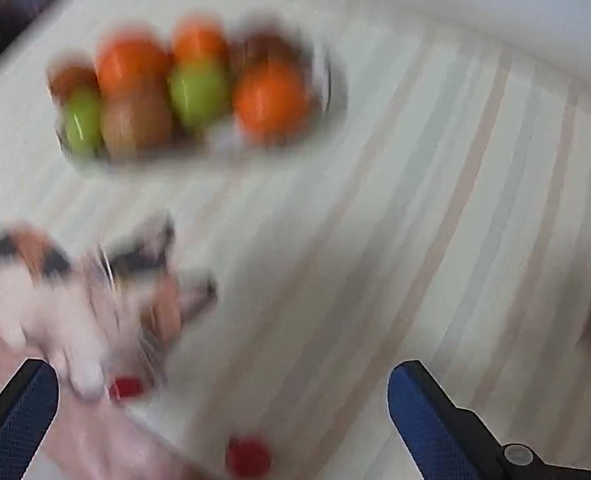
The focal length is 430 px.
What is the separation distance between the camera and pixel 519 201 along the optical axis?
0.340m

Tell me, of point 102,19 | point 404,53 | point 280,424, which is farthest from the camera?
point 102,19

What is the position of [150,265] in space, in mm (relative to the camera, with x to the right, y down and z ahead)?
(-124, 22, 351)

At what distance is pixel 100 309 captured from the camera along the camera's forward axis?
1.114 ft

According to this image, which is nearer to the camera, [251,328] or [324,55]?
[251,328]

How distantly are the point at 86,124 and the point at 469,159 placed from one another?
1.151 feet

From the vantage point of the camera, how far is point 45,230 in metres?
0.377

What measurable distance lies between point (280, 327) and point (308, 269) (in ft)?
0.164

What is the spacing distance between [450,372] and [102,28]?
0.574 m

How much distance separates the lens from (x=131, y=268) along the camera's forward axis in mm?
351

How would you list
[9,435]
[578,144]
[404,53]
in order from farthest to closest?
1. [404,53]
2. [578,144]
3. [9,435]

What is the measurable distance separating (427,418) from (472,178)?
0.992 ft

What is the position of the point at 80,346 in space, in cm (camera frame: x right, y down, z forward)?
(-18.2, 9.3, 32.7)

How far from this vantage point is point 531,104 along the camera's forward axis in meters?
0.376

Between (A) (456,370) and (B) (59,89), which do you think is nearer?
(A) (456,370)

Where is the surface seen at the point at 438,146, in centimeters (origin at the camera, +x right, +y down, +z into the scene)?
(13.1, -8.3, 36.8)

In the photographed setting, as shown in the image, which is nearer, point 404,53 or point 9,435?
point 9,435

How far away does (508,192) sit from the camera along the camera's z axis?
344 millimetres

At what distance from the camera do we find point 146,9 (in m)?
0.496

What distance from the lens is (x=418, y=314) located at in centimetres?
31.4

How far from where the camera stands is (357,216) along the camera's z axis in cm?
34.9

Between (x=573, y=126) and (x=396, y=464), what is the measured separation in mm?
357

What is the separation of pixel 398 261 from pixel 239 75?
0.691ft
